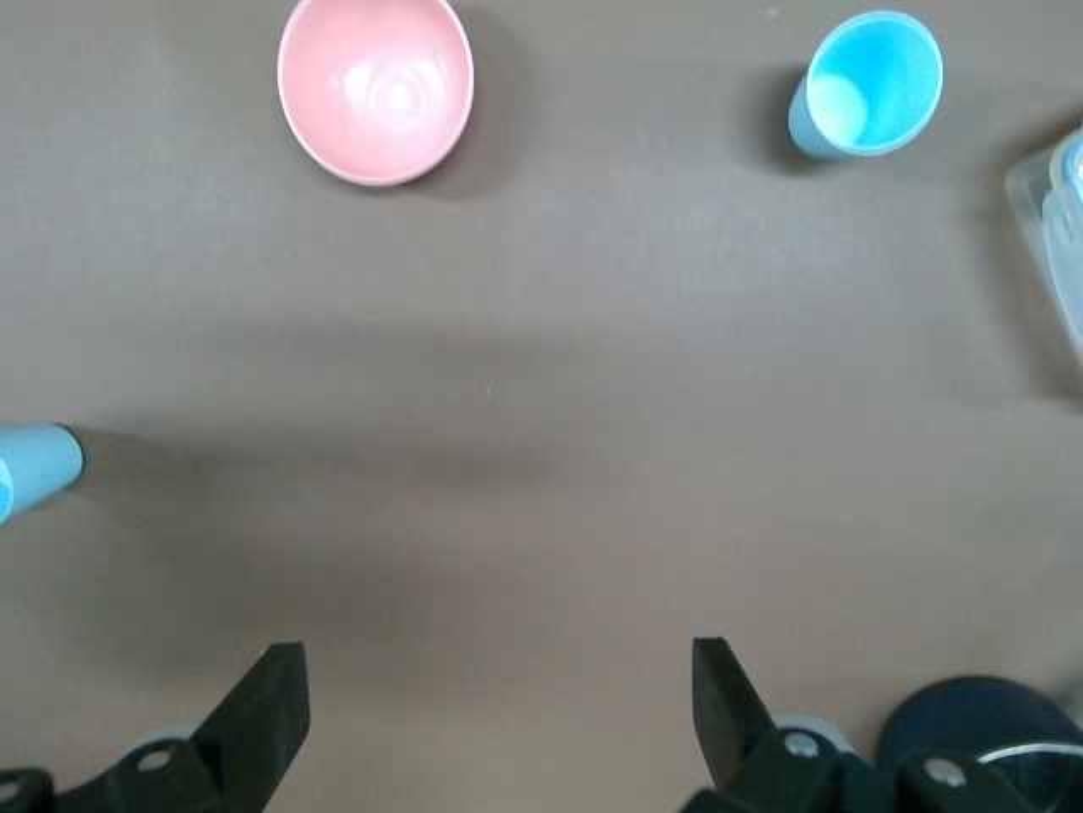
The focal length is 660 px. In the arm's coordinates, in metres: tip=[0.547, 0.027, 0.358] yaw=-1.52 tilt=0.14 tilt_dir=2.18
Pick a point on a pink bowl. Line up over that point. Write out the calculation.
Pink bowl: at (374, 71)
Going straight down, the gripper lands at: (580, 399)
Error right in the picture ≈ -0.147 m
Error up in the picture ≈ 0.241 m
Picture right, in the arm's axes = (cos(yaw), sin(yaw)) = (cos(-1.52), sin(-1.52)) = (0.051, -0.999)
Picture up, in the arm's axes = (-sin(yaw), cos(yaw)) = (0.999, 0.051)
Move = error right × picture right + error up × picture up = -0.147 × (0.051, -0.999) + 0.241 × (0.999, 0.051) = (0.233, 0.159) m
New position = tip + move = (0.547, 0.027) + (0.233, 0.159) = (0.780, 0.186) m
Length of the move = √(0.233² + 0.159²) = 0.282 m
Lined up before the move (within 0.02 m)? 0.282 ≥ 0.02, so no
